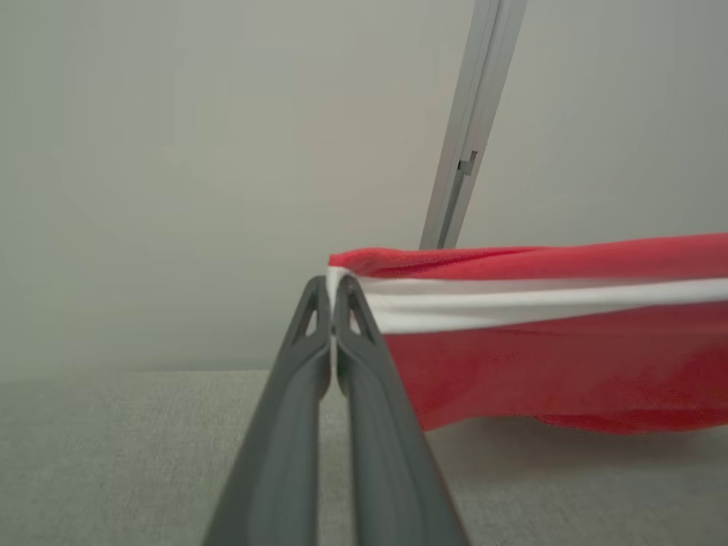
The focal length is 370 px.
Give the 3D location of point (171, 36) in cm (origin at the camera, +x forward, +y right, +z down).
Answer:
(38.5, -21.4, -26.4)

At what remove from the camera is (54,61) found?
37.7 centimetres

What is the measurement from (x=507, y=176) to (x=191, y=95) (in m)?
0.435

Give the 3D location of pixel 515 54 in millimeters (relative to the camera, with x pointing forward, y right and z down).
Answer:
(461, 190, -274)

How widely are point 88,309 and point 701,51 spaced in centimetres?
95.1

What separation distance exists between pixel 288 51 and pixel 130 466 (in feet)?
1.398

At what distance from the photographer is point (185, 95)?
0.415 meters

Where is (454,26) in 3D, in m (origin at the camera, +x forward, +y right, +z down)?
(0.427, 0.107, -0.290)

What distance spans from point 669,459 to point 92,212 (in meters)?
0.654

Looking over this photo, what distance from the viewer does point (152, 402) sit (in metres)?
0.268

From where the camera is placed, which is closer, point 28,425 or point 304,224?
point 28,425

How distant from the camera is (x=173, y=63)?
39.8cm

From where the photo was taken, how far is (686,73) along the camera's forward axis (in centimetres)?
50.0

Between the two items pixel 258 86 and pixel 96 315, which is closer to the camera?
pixel 258 86

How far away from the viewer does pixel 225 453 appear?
0.236 meters

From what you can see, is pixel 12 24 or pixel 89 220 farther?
pixel 89 220

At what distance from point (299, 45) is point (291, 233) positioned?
234mm

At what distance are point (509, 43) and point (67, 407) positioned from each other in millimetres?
583

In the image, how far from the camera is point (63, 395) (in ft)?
0.865

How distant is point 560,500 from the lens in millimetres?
236

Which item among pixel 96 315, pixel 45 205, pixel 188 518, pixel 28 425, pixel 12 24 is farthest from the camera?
pixel 96 315

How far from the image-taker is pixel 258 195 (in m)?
0.486

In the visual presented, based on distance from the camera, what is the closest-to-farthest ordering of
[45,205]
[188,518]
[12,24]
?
[188,518] → [12,24] → [45,205]
